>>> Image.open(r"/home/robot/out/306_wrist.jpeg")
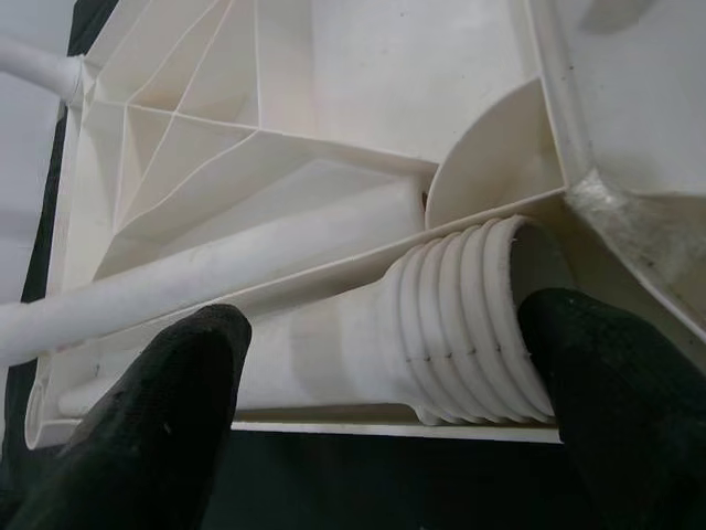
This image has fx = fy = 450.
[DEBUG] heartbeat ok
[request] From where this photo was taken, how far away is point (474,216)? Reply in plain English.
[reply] Along the camera's viewing axis, point (474,216) is 10.1 cm out.
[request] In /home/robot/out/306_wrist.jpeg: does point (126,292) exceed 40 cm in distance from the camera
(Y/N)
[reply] N
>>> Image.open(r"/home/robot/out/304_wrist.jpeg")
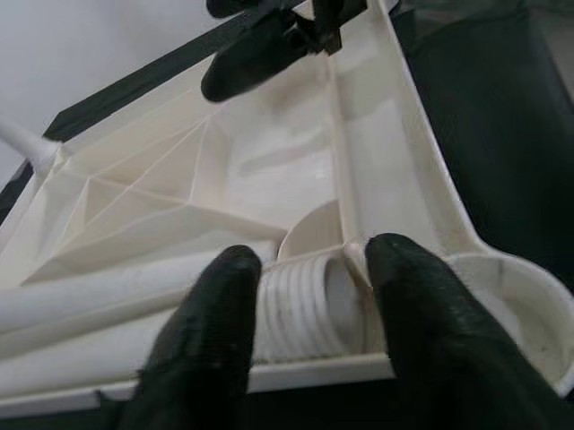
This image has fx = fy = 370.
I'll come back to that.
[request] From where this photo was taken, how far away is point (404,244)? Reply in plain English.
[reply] From the viewpoint of this photo, point (404,244) is 8.5 cm away.
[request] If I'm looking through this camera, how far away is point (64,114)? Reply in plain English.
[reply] Point (64,114) is at a depth of 79.5 cm.
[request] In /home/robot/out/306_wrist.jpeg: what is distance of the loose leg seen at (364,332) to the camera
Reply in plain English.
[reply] The loose leg seen at (364,332) has a depth from the camera of 11.1 cm.
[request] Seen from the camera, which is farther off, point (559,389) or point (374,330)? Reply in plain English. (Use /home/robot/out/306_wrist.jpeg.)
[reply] Of point (559,389) and point (374,330), the more remote from the camera is point (374,330).
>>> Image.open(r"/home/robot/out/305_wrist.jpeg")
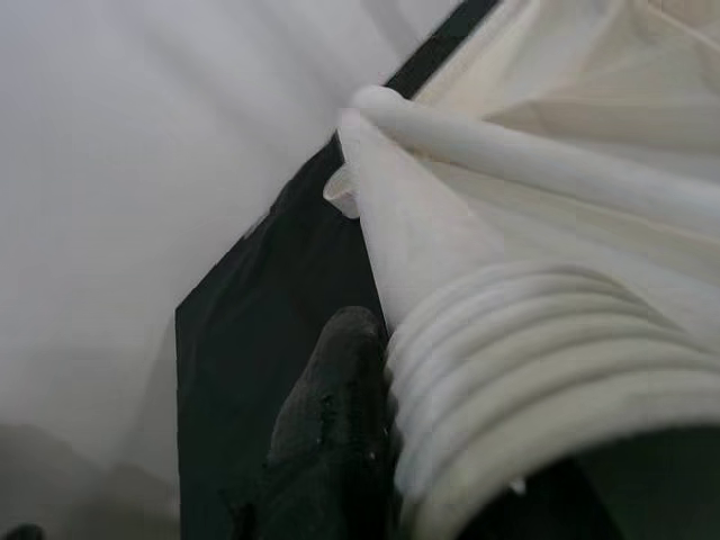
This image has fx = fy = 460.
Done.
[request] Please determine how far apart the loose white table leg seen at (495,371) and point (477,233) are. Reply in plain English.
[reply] A straight line from the loose white table leg seen at (495,371) to point (477,233) would be 3.2 cm long.
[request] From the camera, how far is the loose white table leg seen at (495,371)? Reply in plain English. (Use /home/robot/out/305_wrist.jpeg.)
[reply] Looking through the camera, the loose white table leg seen at (495,371) is about 7.5 cm away.
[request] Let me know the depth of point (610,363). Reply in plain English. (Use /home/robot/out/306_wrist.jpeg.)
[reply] Point (610,363) appears at a camera distance of 6.7 cm.
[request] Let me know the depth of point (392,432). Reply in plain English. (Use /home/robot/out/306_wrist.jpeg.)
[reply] Point (392,432) is at a depth of 11.5 cm.
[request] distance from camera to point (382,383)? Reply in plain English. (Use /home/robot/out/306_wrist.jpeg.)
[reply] Relative to the camera, point (382,383) sits at a depth of 10.8 cm.
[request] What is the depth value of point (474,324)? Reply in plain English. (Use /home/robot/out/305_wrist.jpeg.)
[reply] From where the picture was taken, point (474,324) is about 7.2 cm away.
